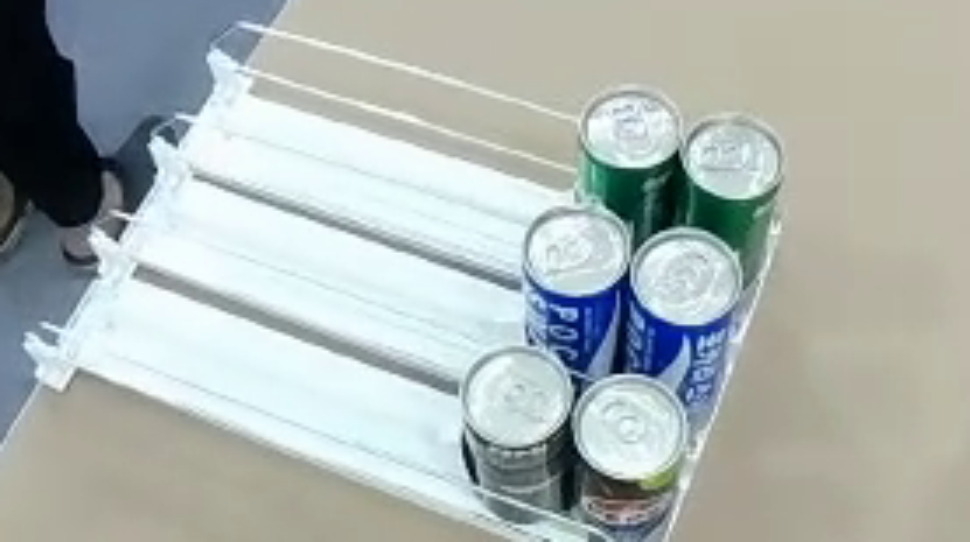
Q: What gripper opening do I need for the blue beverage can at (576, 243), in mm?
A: around 44 mm
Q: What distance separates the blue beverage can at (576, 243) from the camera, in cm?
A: around 58.6 cm
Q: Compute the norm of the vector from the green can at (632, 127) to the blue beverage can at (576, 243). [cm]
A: around 7.3 cm
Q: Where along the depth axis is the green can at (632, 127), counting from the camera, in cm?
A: around 61.3 cm
